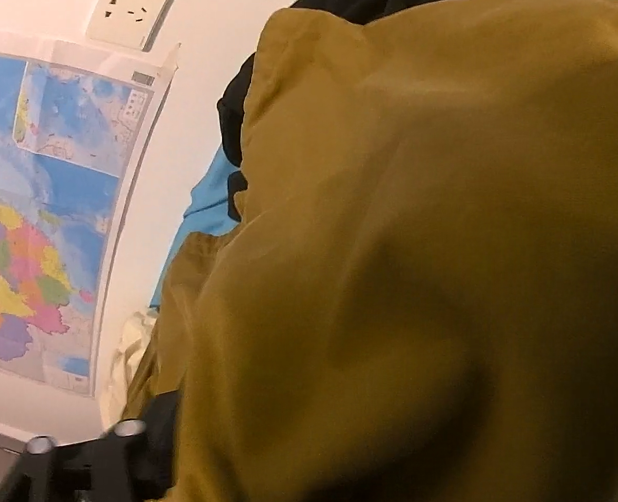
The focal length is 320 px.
point (x=190, y=100) further from lens than point (x=195, y=213)
True or false?
Answer:
False.
how far is point (x=303, y=55) from point (x=26, y=239) in real life
Answer:
509 millimeters.
Give me the direct distance from point (x=28, y=207) to point (x=190, y=100).
Answer:
296 millimeters.
What depth does the camera see point (x=28, y=207) at?
Answer:
353 millimeters.
Is point (x=67, y=437) less than 500 millimeters from the camera? True or false?
Answer:
False.
Need depth of point (x=303, y=55) from the camera.
Answer:
177 millimeters.
distance from camera to point (x=5, y=275)?
Answer:
397 millimeters.
Point (x=26, y=239) — depth?
Answer:
381 millimeters.
